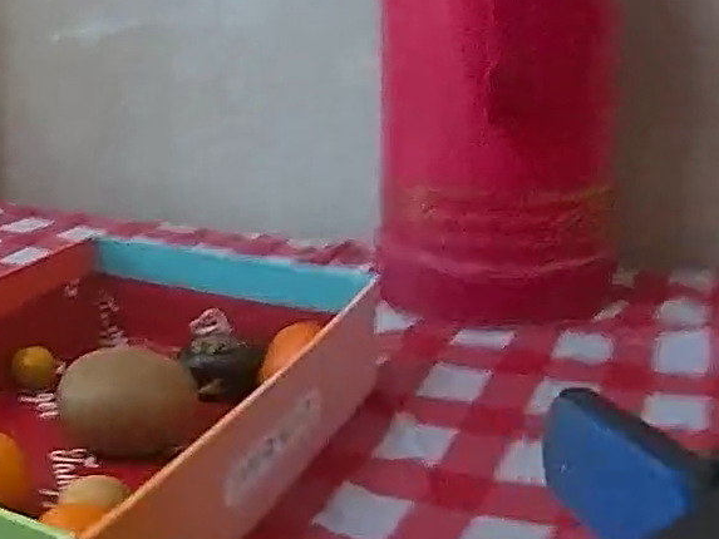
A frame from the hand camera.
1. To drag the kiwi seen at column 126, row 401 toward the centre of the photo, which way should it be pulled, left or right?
right
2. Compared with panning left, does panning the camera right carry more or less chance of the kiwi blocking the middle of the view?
less
